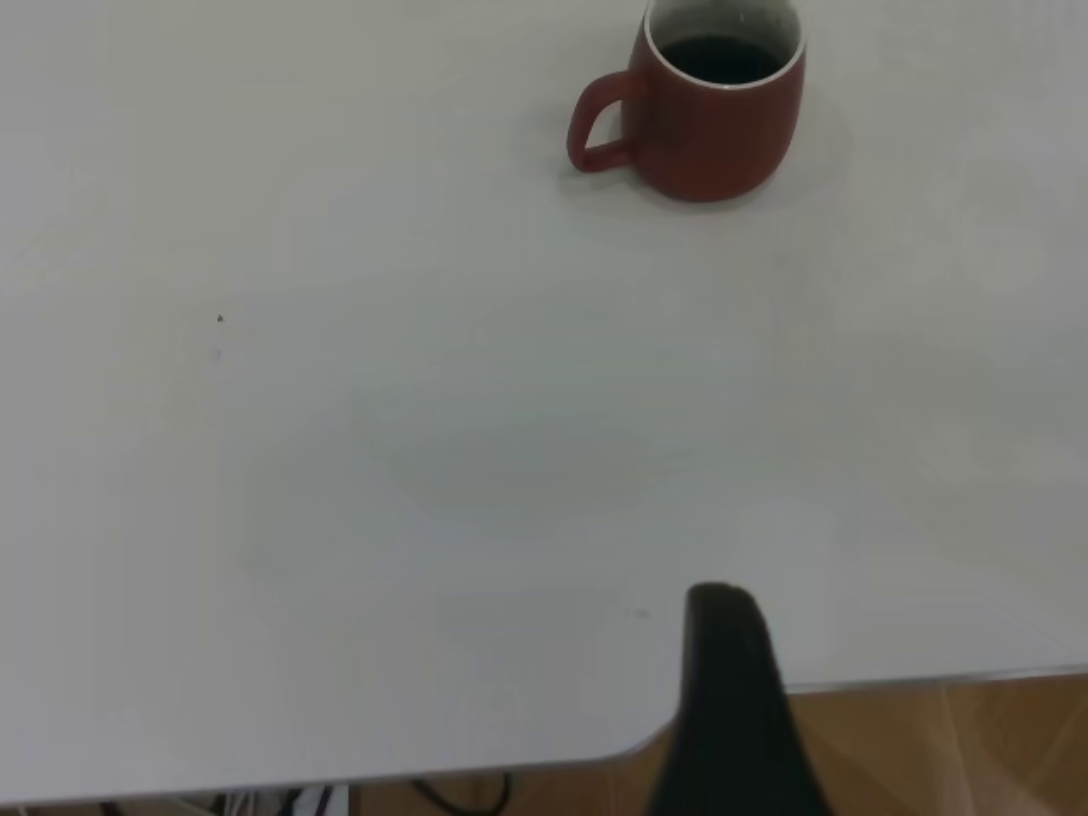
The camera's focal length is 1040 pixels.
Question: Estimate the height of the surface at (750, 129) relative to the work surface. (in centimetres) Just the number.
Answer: 6.2

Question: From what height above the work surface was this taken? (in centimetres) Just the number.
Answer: 48.1

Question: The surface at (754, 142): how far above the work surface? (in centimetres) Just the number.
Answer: 5.2

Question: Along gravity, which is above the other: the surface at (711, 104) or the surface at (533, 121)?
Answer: surface at (711, 104)

